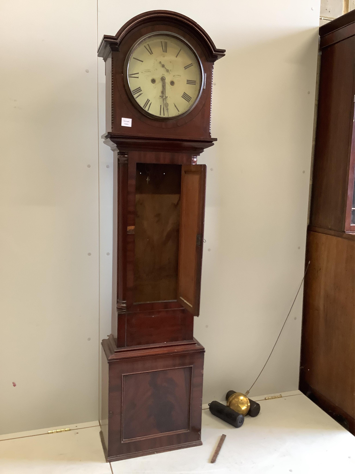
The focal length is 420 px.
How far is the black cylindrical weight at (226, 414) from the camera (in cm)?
213.9
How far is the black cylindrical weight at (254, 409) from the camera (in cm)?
221.7
